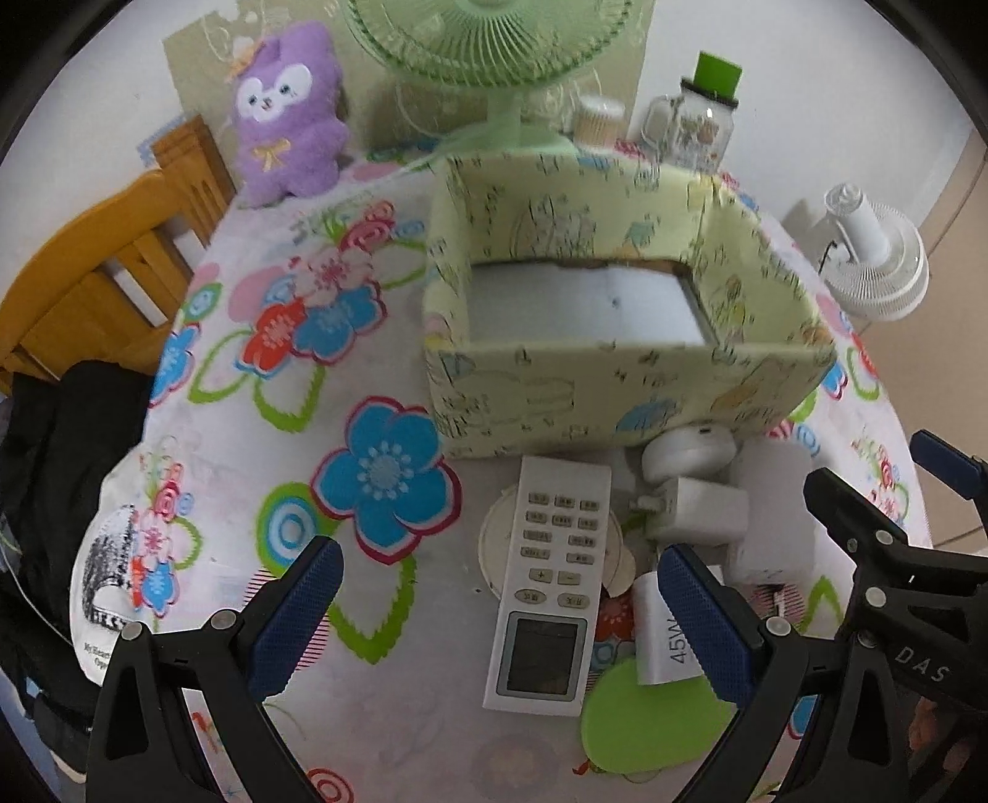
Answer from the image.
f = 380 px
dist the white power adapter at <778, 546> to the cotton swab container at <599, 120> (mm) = 460
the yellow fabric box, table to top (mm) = 98
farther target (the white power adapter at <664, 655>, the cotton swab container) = cotton swab container
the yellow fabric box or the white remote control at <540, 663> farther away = yellow fabric box
